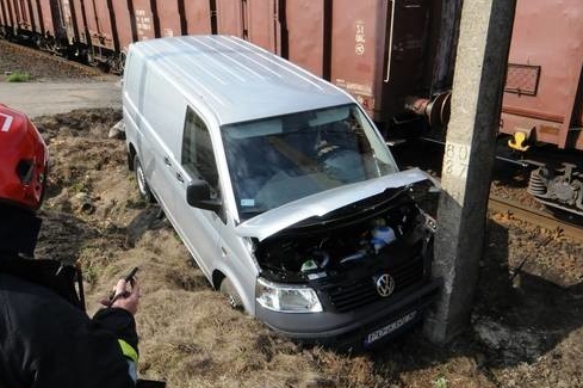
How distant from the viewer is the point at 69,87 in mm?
13586

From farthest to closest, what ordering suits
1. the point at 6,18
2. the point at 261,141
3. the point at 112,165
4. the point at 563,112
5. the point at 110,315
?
the point at 6,18 → the point at 112,165 → the point at 563,112 → the point at 261,141 → the point at 110,315

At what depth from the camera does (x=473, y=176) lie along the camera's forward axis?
12.2ft

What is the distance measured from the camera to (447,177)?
3.82 meters

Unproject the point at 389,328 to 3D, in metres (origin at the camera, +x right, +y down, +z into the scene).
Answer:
(0.73, 1.00, 3.86)

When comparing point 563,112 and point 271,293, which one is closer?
point 271,293

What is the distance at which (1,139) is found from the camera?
140 centimetres

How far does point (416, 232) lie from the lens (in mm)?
4268

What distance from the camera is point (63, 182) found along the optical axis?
7.09m

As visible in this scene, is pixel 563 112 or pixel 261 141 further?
pixel 563 112

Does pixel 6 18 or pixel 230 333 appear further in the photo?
pixel 6 18

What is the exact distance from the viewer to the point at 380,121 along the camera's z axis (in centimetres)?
681

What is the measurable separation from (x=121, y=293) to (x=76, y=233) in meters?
4.08

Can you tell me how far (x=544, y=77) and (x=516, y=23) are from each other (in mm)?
672

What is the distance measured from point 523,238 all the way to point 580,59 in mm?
2037

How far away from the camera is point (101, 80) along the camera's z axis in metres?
15.4

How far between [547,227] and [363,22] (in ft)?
11.2

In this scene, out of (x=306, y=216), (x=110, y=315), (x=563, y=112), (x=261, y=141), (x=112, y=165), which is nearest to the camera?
(x=110, y=315)

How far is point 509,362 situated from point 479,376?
1.32 feet

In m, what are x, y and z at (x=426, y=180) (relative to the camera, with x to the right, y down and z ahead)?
(1.07, -0.11, 4.00)

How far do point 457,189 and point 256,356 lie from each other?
6.12 ft

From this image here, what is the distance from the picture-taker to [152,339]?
12.0ft

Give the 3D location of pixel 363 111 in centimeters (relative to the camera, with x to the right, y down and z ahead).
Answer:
(66, -77, 465)
